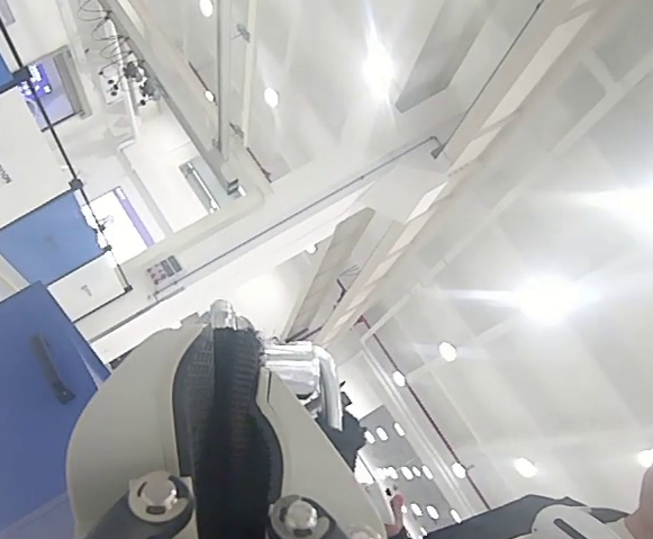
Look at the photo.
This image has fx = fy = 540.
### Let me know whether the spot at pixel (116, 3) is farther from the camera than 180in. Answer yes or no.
yes

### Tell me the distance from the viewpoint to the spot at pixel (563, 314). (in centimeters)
approximately 590.6cm

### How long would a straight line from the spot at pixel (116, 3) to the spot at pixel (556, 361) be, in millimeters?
approximately 6176mm

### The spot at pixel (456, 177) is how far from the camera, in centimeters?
approximately 635.7cm

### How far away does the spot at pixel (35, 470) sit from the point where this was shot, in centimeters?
approximately 71.8cm

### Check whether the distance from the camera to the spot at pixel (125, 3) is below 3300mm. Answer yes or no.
no

